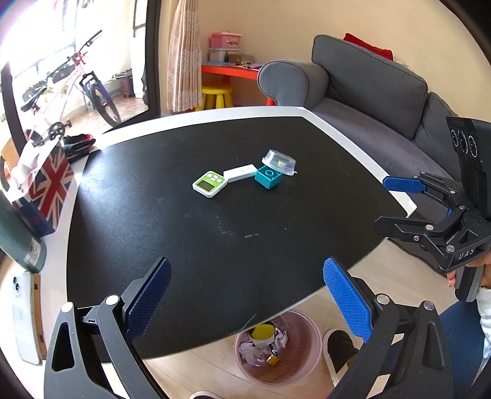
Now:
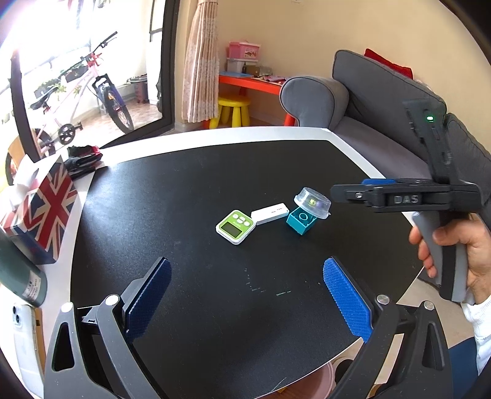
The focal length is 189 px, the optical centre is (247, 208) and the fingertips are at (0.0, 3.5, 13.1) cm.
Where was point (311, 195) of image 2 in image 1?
[276, 155]
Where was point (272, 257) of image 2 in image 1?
[242, 206]
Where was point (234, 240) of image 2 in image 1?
[208, 193]
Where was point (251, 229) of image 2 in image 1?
[223, 185]
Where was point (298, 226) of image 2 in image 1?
[265, 181]
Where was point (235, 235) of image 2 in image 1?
[209, 189]
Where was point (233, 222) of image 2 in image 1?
[207, 180]
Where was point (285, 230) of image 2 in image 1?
[254, 186]
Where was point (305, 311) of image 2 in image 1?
[273, 252]
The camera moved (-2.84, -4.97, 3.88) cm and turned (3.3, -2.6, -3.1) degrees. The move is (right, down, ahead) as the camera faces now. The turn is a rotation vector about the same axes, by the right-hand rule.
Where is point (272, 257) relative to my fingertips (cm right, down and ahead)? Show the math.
Same point in image 1: (242, 206)
Lens distortion: small
With the camera's turn undone = (242, 206) rotated by (-3.3, 2.6, 3.1) degrees = (250, 217)
Shift in y = 217 - 257 = -40 px
Pixels from centre = 217 - 208 = 9 px
Depth = (focal length × move down - pixels from centre × move ahead) / shift = (189 × (-4.97) - 9 × 3.88) / (-40) = (-939.33 - 34.92) / (-40) = -974.25 / (-40) = 24.4 cm
Right of the camera ≈ 3.3 cm
Down from the camera ≈ 6.5 cm
From the fingertips = (right, down, depth) - fingertips = (3.3, 6.5, 24.4) - (0.0, 3.5, 13.1) = (3.3, 3.0, 11.3) cm
Would the fingertips close on that exact spot? no
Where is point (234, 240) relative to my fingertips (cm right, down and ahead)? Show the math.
Same point in image 1: (208, 193)
Lens distortion: small
With the camera's turn undone = (208, 193) rotated by (-3.3, 2.6, 3.1) degrees = (218, 202)
Shift in y = 202 - 240 = -38 px
Pixels from centre = 202 - 208 = -6 px
Depth = (focal length × move down - pixels from centre × move ahead) / shift = (189 × (-4.97) - (-6) × 3.88) / (-38) = (-939.33 - (-23.28)) / (-38) = -916.05 / (-38) = 24.1 cm
Right of the camera = (x - centre x) × depth / focal length = (234 - 247) × 24.1 / 189 = -1.7 cm
Down from the camera = (y - centre y) × depth / focal length = (240 - 208) × 24.1 / 189 = 4.1 cm
From the fingertips = (right, down, depth) - fingertips = (-1.7, 4.1, 24.1) - (0.0, 3.5, 13.1) = (-1.7, 0.6, 11.0) cm
Would the fingertips close on that exact spot? no
